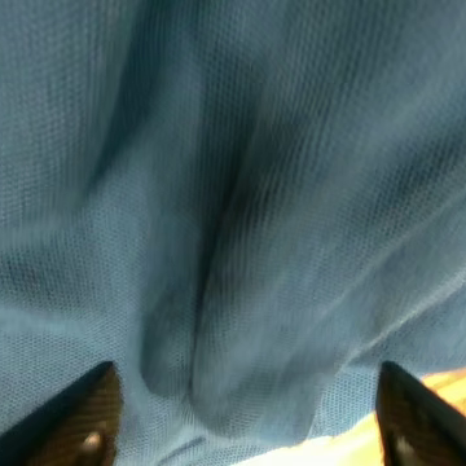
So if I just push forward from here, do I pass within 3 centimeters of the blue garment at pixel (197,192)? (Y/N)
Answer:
N.
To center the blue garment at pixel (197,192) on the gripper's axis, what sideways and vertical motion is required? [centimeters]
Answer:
left 1.1 / up 3.9
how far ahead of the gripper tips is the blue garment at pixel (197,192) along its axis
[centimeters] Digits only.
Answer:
1.7
